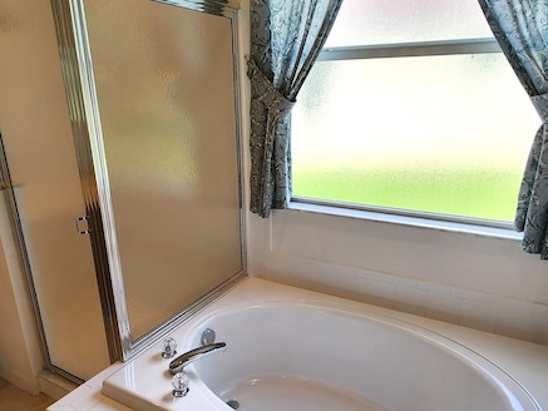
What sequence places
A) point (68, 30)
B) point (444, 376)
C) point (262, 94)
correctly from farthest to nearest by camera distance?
point (262, 94), point (444, 376), point (68, 30)

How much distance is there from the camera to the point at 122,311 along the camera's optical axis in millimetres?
1523

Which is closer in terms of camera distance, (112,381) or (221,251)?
(112,381)

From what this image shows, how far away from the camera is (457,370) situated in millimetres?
1554

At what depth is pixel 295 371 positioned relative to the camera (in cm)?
195

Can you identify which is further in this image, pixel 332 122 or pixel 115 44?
pixel 332 122

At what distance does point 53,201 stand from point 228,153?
0.80 metres

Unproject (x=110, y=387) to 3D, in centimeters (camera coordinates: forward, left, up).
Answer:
(137, 56, -63)

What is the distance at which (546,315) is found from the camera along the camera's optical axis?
5.23ft

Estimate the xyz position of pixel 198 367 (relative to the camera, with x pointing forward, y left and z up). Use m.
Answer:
(1.67, 0.31, -0.68)

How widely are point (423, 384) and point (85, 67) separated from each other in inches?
67.5

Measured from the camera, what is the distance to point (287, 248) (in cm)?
210

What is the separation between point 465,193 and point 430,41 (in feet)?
2.01

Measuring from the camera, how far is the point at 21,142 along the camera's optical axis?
1547 millimetres

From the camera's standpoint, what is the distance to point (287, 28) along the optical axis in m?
1.77

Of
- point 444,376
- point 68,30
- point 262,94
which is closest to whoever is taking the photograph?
point 68,30

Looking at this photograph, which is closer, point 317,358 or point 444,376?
point 444,376

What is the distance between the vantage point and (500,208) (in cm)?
165

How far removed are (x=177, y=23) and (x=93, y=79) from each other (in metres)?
0.46

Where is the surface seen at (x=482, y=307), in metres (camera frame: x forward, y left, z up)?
(1.70, -0.87, -0.43)

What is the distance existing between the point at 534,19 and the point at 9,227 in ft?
6.96

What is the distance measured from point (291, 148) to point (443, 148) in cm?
69

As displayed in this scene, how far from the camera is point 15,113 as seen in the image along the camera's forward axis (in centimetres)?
151
